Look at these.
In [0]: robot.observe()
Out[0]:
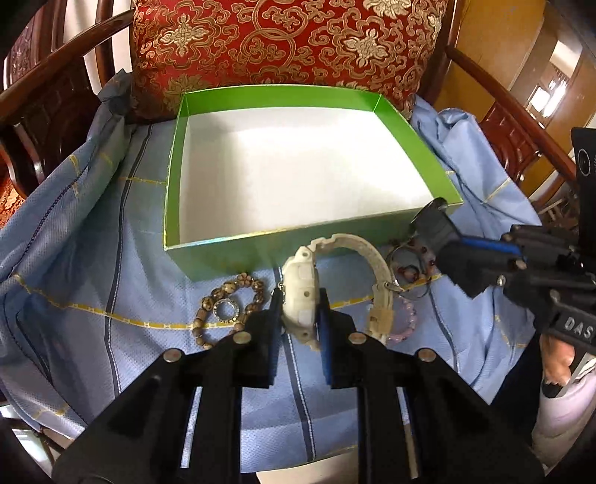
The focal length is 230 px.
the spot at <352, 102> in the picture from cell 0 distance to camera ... 28.1 centimetres
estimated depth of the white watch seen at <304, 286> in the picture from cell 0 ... 10.0 centimetres
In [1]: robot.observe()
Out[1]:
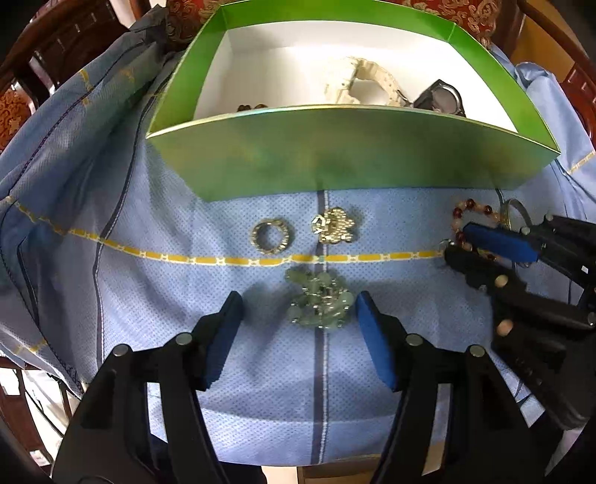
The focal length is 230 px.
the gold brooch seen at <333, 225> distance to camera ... 12.7 centimetres
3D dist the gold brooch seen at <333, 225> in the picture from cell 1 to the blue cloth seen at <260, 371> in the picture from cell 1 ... 9.2 centimetres
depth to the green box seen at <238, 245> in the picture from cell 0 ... 14.5 centimetres
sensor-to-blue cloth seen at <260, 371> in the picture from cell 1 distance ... 10.8 centimetres
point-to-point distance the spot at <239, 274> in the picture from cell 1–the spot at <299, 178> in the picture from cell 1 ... 6.5 centimetres
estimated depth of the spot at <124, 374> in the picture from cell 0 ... 12.4 centimetres
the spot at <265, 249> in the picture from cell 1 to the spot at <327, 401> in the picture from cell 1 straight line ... 9.5 centimetres
